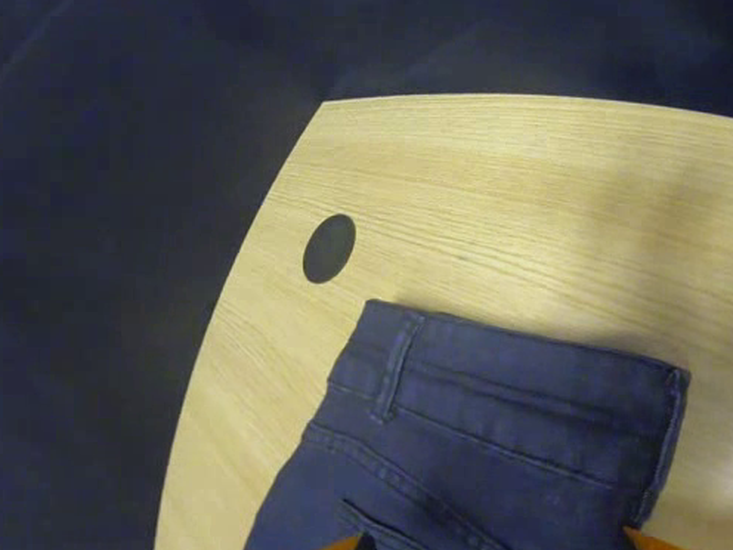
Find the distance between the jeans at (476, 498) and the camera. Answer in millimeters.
Approximately 189 mm.
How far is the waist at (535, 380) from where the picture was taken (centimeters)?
Around 19.3 cm.
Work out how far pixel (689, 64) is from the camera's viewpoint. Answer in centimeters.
The depth is 19.8 cm.
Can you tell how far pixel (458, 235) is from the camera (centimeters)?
The camera is 28.5 cm from pixel (458, 235).
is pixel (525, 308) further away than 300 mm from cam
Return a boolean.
False
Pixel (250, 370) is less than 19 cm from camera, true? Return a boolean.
False
